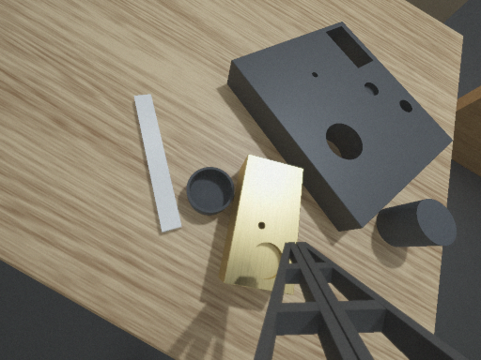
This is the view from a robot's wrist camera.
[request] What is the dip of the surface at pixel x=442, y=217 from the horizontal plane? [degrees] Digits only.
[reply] 0
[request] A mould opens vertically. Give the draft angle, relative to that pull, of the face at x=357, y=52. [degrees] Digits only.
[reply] 1
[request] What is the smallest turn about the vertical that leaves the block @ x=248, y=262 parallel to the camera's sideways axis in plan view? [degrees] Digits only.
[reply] 80
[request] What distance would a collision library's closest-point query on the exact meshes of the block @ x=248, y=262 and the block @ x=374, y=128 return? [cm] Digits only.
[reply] 1.3
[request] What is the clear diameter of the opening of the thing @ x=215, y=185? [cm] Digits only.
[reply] 3.4
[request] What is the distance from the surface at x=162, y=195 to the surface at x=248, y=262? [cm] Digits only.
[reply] 8.5
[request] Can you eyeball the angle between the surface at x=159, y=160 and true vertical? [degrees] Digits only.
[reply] 90
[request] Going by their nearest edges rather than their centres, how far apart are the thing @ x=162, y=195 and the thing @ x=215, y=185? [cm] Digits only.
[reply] 1.0
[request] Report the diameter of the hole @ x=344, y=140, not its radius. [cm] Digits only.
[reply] 3.9
